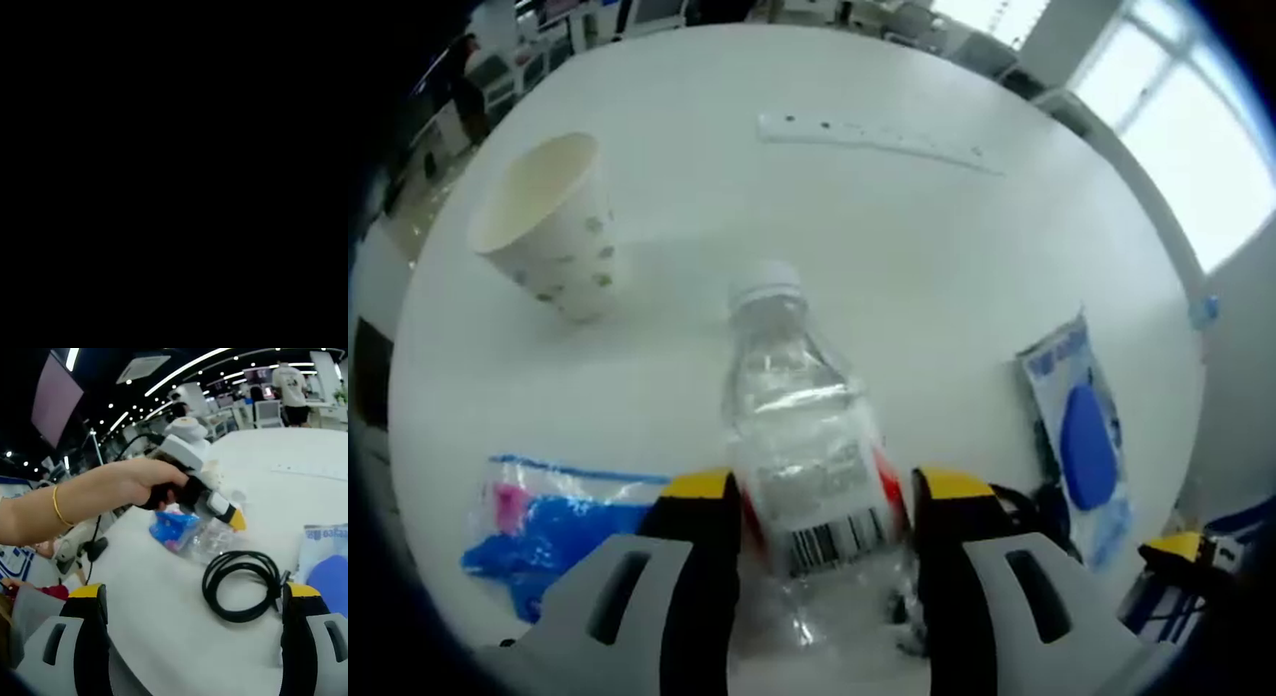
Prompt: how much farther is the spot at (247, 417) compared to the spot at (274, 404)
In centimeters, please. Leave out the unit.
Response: 207.6

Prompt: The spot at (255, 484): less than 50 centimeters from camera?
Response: yes

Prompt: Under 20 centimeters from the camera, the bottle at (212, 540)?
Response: no

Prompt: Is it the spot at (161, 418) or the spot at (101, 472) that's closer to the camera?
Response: spot at (101, 472)

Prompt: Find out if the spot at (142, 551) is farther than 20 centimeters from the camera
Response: yes

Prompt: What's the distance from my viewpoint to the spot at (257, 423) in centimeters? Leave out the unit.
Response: 166.3

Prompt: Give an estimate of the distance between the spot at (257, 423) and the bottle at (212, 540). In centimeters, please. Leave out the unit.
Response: 233.5

